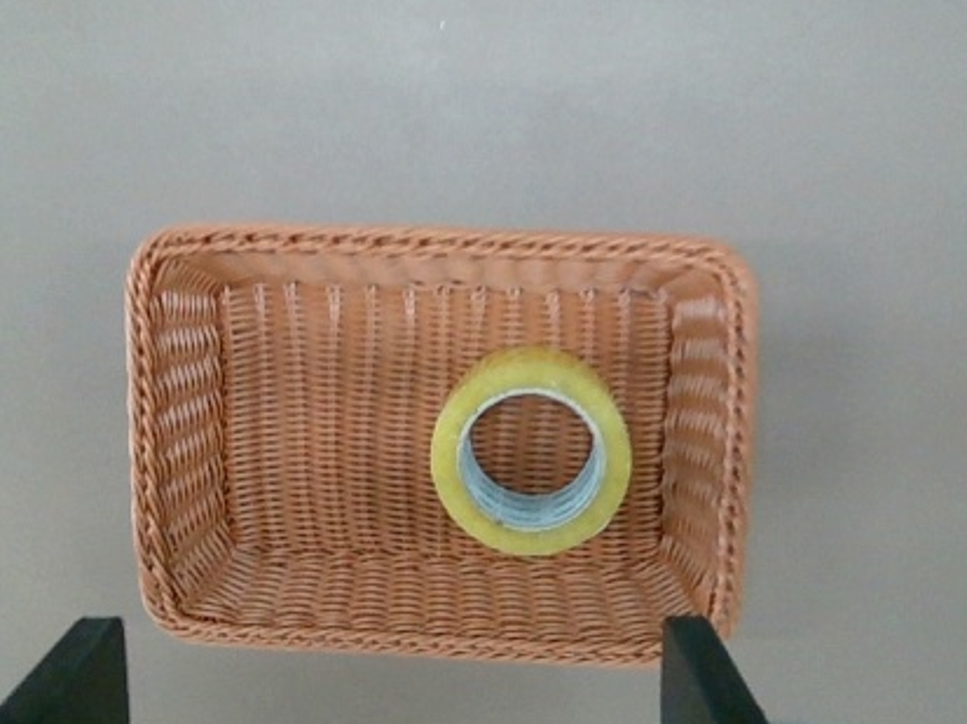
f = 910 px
Query: Would the tape take up more room on the table than the brown basket at column 298, row 354?
Result: No
Query: Would someone be mistaken to describe the tape as smaller than the brown basket at column 298, row 354?
Result: No
